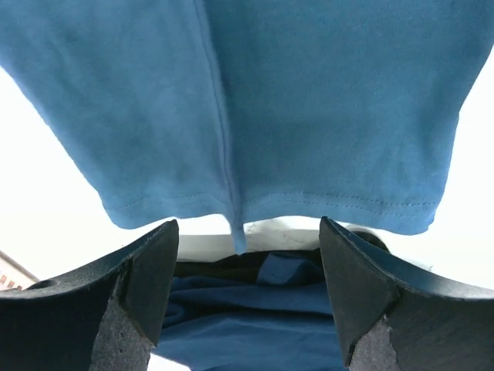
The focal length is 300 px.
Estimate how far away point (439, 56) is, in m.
0.114
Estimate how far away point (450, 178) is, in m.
0.154
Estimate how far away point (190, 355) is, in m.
0.223
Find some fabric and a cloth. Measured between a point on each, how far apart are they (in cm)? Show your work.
Fabric: at (245, 111), depth ≈ 14.5 cm
Cloth: at (270, 324), depth ≈ 18.9 cm
Difference across the image ≈ 12.3 cm
Depth difference = 18.9 − 14.5 = 4.4 cm
Distance = √(difference across the image² + depth difference²) = √(12.3² + 4.4²) = 13.1 cm
